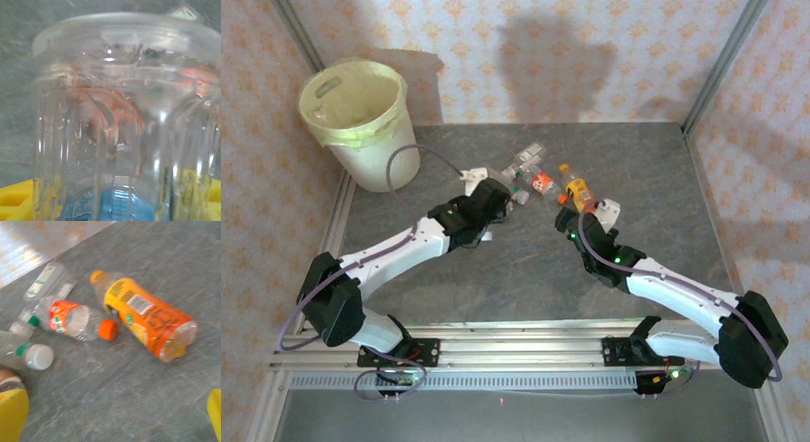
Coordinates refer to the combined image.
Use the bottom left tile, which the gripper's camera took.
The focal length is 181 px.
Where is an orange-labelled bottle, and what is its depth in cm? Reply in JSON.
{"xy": [145, 319], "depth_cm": 21.3}
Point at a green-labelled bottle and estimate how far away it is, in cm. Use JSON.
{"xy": [49, 281], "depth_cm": 34.7}
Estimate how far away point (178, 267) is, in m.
0.314
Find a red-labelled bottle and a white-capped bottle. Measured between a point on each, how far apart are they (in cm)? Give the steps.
Red-labelled bottle: pixel (76, 322), depth ≈ 28.0 cm
White-capped bottle: pixel (12, 350), depth ≈ 30.1 cm
Difference in the image plane ≈ 12.3 cm
Depth difference = 30.1 - 28.0 = 2.1 cm
Straight-line distance = sqrt(difference in the image plane^2 + depth difference^2) = sqrt(12.3^2 + 2.1^2) = 12.5 cm
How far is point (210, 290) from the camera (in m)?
0.268
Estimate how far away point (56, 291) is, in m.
0.355
